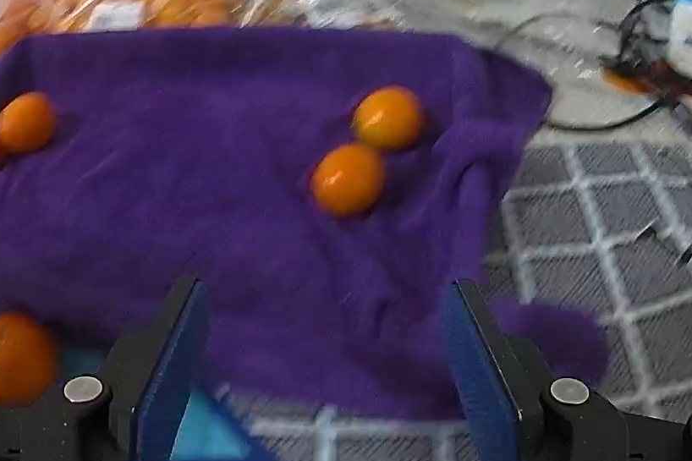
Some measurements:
To place the large orange seen at (x=14, y=361) at the horizontal centre of the image, should we move it left or right? Format: JSON
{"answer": "right"}
The large orange seen at (x=14, y=361) needs to end up where the purple towel seen at (x=188, y=143) is; how far left/right, up/down and forward/back should it go by the camera's axes? Give it in mm. Use signs: + is left and down and forward. Format: JSON
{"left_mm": -46, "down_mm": -89, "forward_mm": 123}
Taking the smaller orange seen at (x=24, y=124) as the reference, is the large orange seen at (x=14, y=361) closer or farther from the camera's point of view? Format: JSON
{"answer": "closer"}
left or right: which way must the smaller orange seen at (x=24, y=124) shift to be centred horizontally in the frame? Format: JSON
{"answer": "right"}
Is the 70 mm opening of the gripper too small for the small orange fruit seen at (x=348, y=178)? Format: JSON
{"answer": false}
Keeping the small orange fruit seen at (x=348, y=178) where it is, which way must the smaller orange seen at (x=24, y=124) be moved to reach it, right or left? Format: JSON
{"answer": "right"}
Considering only the image's vertical axis, to reach the smaller orange seen at (x=24, y=124), which way does the large orange seen at (x=14, y=361) need to move? Format: JSON
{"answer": "up"}
In the image, going from the large orange seen at (x=14, y=361) to the small orange fruit seen at (x=348, y=178), is the direction up or down? Format: JSON
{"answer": "up"}
